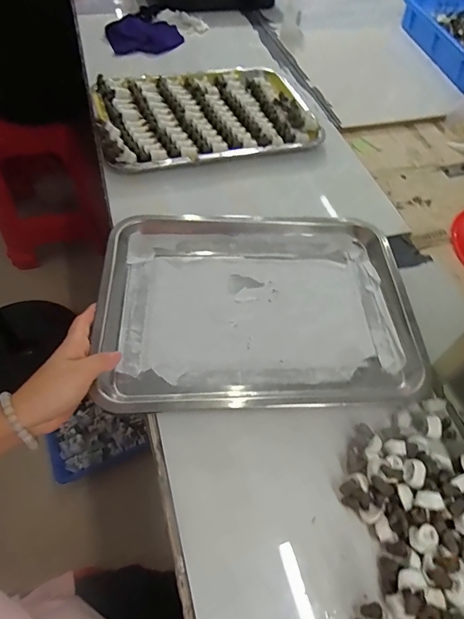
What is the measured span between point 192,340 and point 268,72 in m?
0.601

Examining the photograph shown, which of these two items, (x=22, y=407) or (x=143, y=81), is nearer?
(x=22, y=407)

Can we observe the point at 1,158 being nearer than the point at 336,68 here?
No

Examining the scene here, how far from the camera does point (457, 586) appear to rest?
11.78 inches

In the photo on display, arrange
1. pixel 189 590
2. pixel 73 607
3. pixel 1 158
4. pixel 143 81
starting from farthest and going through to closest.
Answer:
pixel 1 158
pixel 143 81
pixel 73 607
pixel 189 590

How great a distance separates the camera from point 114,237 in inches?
19.51

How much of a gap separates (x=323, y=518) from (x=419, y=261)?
0.353 meters

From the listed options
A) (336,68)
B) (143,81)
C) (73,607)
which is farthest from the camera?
(336,68)

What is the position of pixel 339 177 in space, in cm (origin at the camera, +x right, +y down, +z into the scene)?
(16.1, -19.8, 60.4)

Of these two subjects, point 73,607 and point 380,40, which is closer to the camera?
point 73,607

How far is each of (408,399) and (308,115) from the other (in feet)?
1.588

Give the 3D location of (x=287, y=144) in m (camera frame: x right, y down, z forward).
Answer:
(0.089, -0.260, 0.639)

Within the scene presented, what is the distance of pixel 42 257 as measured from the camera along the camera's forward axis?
4.866 feet

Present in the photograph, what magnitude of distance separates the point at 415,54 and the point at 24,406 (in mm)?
1053

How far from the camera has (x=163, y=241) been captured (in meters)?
0.518

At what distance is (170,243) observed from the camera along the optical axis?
0.518 metres

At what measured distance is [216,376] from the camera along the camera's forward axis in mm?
419

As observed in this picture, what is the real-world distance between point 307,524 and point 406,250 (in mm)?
374

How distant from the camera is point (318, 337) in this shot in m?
0.449

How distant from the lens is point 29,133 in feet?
3.861

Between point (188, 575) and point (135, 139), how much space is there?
57.3cm

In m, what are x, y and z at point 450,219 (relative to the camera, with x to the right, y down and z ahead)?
(0.326, -0.134, 0.592)

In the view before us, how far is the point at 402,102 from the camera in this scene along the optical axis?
0.955 meters
